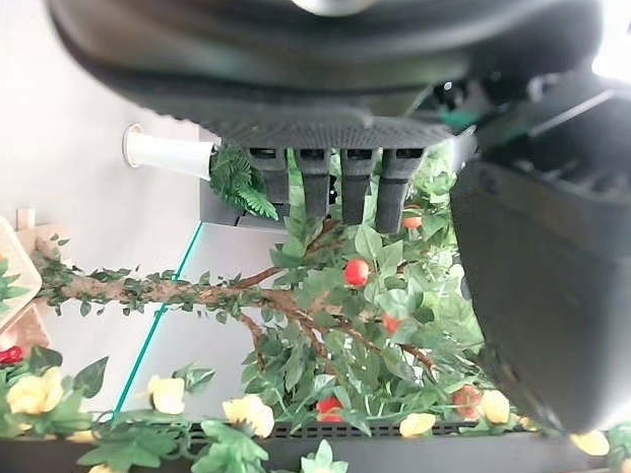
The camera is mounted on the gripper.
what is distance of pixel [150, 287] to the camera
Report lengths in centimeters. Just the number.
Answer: 112.3
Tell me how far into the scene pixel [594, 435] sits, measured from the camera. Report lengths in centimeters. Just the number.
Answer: 23.0
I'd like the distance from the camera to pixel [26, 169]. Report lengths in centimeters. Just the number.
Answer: 105.0
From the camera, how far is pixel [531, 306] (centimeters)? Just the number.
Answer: 8.0
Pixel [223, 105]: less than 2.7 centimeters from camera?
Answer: no
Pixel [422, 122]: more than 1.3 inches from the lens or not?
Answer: yes
